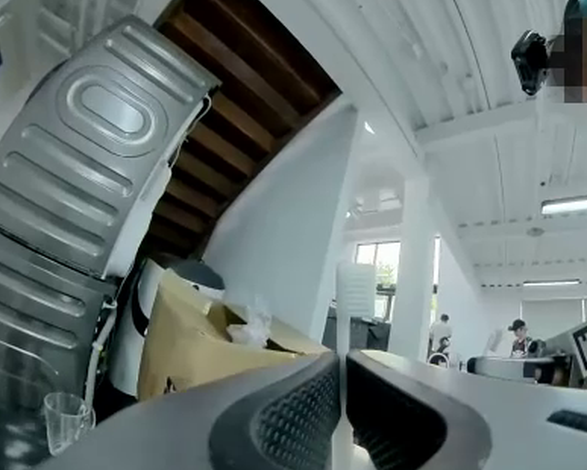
Relative to the camera, the surface at (489, 217) is deeper than the surface at (249, 162) by 1.5 ft.
Of the surface at (398, 350) and the surface at (295, 294), the camera is farther from the surface at (398, 350).
Of the surface at (487, 310) and the surface at (207, 122), the one farther from the camera is the surface at (487, 310).
Judging by eye, the surface at (334, 129) is 5.3 ft from the camera.
The straight-line distance between the surface at (487, 310) and the surface at (398, 350) is 14.4 ft.
The vector from the surface at (489, 217) to the surface at (207, 122) has a length of 11.1 ft.
